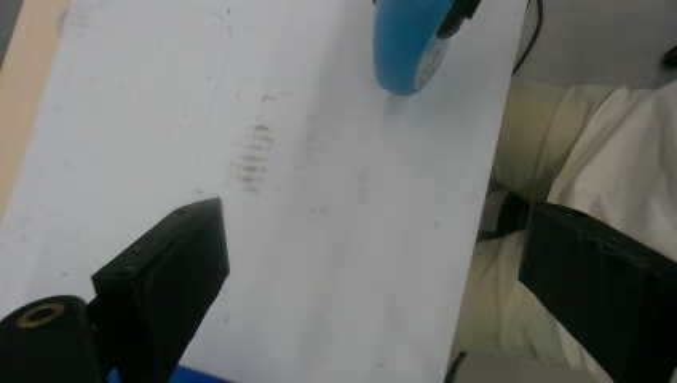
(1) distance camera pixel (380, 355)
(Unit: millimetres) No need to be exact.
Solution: 336
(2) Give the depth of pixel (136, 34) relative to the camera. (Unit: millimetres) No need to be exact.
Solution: 397
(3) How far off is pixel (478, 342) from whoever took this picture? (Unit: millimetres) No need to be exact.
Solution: 423
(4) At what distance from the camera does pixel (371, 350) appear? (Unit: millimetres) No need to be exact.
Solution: 337
